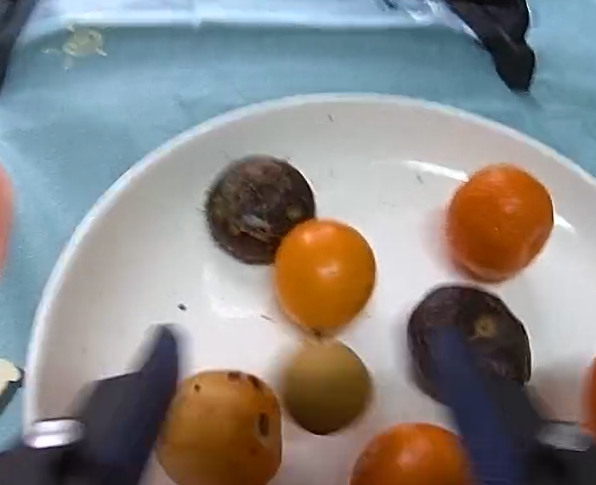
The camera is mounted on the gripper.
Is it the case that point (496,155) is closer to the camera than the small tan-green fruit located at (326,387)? no
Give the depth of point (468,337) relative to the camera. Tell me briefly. About 6.6 inches from the camera.
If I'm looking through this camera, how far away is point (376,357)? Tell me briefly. 7.3 inches or so.
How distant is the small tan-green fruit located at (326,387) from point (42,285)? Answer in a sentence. It comes to 4.4 inches.
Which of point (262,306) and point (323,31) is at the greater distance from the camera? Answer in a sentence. Point (323,31) is further.
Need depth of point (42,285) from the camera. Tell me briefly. Somewhere near 7.2 inches.
